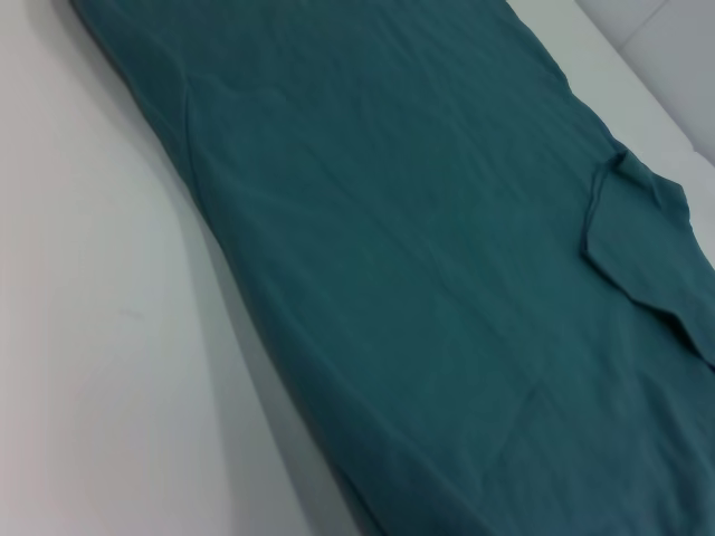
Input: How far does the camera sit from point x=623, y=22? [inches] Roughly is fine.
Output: 37 in
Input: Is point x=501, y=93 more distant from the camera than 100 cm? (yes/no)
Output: no
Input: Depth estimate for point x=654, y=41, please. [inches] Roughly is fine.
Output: 36 in
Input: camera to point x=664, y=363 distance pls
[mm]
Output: 408 mm
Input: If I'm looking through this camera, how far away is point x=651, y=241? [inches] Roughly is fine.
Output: 20 in
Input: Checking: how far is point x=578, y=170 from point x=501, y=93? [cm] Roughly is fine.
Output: 9 cm
